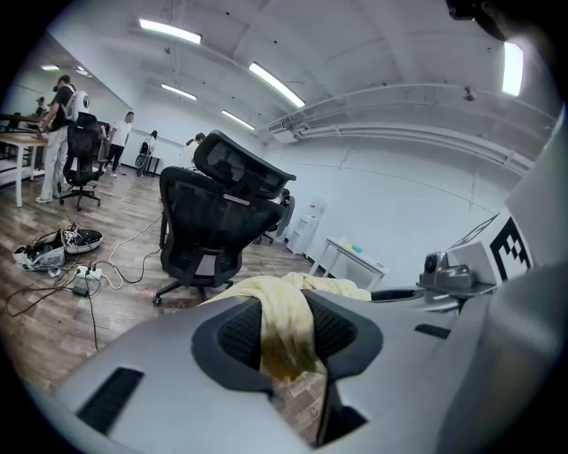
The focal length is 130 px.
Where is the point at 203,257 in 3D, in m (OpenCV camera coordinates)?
(-0.388, 0.157, 0.591)

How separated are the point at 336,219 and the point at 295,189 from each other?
1.527 meters

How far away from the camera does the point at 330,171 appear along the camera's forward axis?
9.275 ft

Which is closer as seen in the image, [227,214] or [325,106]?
[227,214]

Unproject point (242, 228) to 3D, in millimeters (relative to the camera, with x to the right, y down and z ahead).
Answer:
(-187, 12, 608)

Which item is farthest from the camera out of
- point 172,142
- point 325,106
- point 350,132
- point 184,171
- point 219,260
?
point 172,142

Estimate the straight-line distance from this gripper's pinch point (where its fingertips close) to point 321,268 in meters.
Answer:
2.673

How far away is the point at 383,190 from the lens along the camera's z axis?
6.334ft

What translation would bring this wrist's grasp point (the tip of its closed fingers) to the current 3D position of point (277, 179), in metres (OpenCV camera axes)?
(-0.029, -0.225, 0.371)

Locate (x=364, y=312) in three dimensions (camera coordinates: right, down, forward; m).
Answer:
(0.046, 0.049, 0.061)

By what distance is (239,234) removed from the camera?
2.098 ft

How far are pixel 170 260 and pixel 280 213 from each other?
62.5 cm

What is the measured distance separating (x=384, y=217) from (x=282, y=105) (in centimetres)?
352.5

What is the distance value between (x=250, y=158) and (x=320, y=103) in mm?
2834

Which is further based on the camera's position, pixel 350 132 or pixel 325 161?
pixel 325 161

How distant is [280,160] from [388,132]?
3513mm

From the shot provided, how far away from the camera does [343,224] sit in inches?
94.56

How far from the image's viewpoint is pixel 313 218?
8.917ft

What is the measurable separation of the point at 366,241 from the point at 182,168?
8.035 feet

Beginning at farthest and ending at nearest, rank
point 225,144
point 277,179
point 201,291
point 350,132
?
1. point 350,132
2. point 201,291
3. point 277,179
4. point 225,144

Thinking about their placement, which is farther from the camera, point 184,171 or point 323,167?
point 323,167

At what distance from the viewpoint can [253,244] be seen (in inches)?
94.89

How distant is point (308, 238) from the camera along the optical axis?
110.85 inches

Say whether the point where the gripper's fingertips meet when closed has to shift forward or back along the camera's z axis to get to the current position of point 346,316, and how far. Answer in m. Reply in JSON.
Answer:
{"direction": "back", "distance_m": 0.050}

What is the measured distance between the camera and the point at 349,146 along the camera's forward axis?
2557mm

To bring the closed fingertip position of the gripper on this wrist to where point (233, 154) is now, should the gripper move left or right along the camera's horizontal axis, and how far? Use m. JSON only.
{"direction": "left", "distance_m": 0.140}

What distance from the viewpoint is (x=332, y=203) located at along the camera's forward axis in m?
2.661
